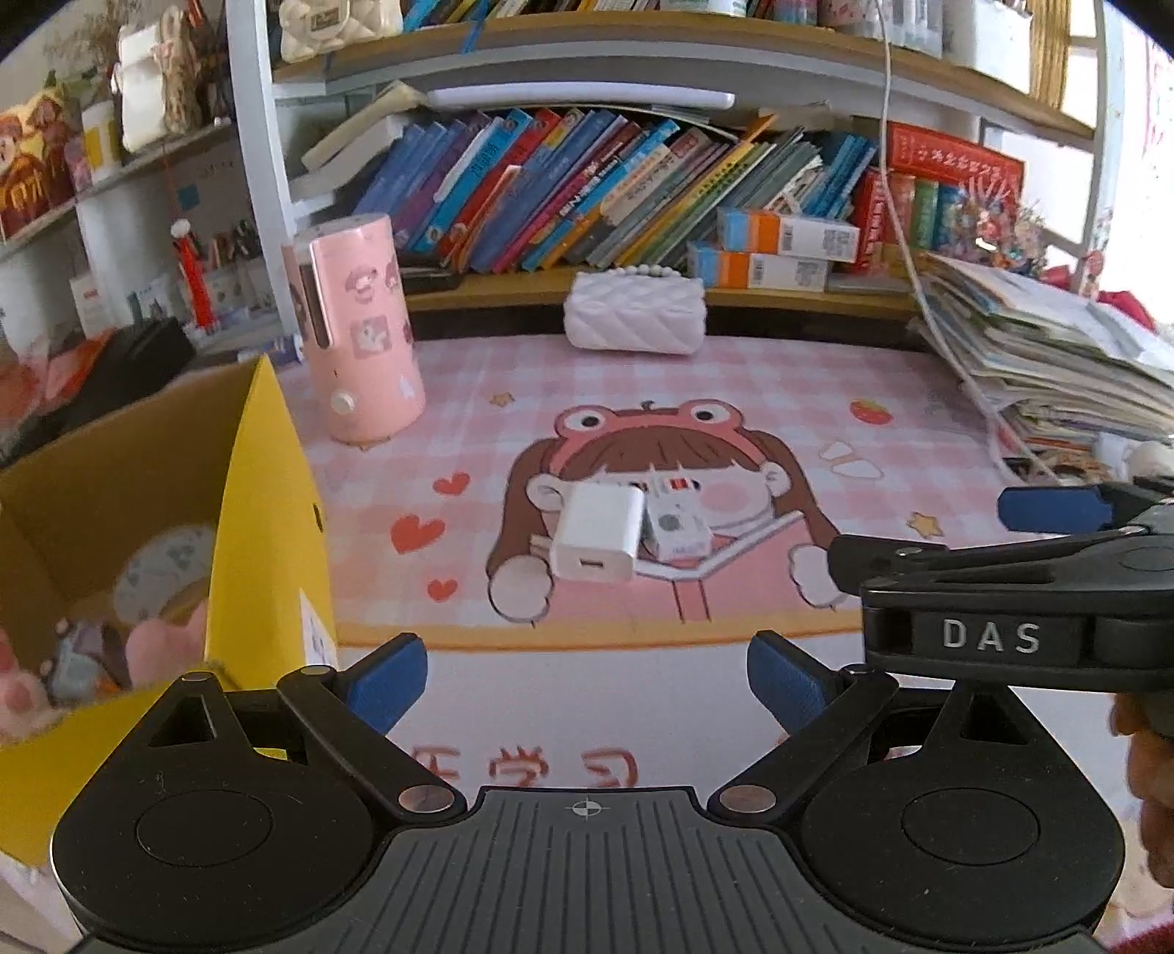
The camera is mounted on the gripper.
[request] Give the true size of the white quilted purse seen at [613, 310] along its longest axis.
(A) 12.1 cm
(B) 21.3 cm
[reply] (A) 12.1 cm
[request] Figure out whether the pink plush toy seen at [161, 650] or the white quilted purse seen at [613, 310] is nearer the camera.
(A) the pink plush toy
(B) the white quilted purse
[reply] (A) the pink plush toy
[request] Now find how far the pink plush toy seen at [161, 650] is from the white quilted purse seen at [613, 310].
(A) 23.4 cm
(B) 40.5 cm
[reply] (B) 40.5 cm
